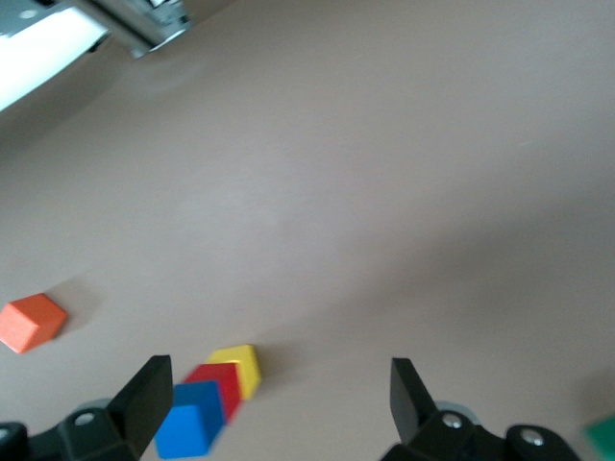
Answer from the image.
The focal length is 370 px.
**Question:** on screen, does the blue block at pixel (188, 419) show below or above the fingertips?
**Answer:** The blue block at pixel (188, 419) appears below the fingertips in the 2D image.

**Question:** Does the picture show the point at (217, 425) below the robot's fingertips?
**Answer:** Yes.

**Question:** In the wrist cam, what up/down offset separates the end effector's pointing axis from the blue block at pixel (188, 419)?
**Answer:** That's 13 centimeters down, gripper frame.

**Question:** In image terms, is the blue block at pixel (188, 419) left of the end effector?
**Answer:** Yes

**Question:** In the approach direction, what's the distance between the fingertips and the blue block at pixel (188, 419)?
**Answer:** 15 centimeters from the fingertips.

